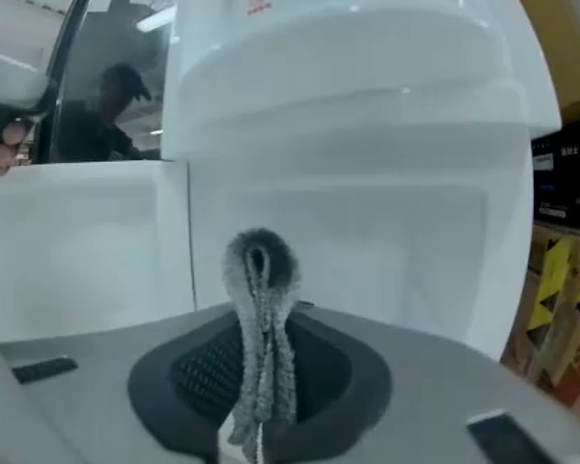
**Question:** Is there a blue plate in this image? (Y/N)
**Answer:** N

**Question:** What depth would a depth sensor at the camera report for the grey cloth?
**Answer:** approximately 9.2 cm

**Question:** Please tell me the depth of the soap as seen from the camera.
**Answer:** no soap visible

